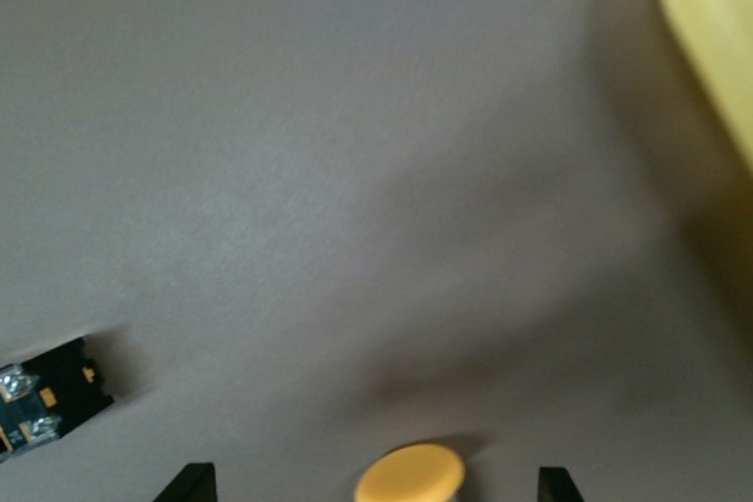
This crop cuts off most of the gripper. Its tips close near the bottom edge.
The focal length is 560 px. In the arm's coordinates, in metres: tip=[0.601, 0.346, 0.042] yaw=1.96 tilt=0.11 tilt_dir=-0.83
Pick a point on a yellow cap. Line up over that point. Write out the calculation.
Yellow cap: at (407, 486)
Spot straight below the gripper: (401, 420)
Gap right in the image ~ 0.005 m
Gap up in the image ~ -0.015 m
Image right, in the arm's axes = (cos(yaw), sin(yaw)) = (cos(1.96), sin(1.96)) = (-0.379, 0.925)
Image up, in the arm's axes = (-sin(yaw), cos(yaw)) = (-0.925, -0.379)
Move = gap right * image right + gap up * image up = 0.005 * (-0.379, 0.925) + (-0.015) * (-0.925, -0.379) = (0.012, 0.010) m
Goal = tip + move = (0.601, 0.346) + (0.012, 0.010) = (0.613, 0.356) m
Length of the move = sqrt(0.012**2 + 0.010**2) = 0.016 m
Already lined up (within 0.02 m)? 0.016 < 0.02, so yes
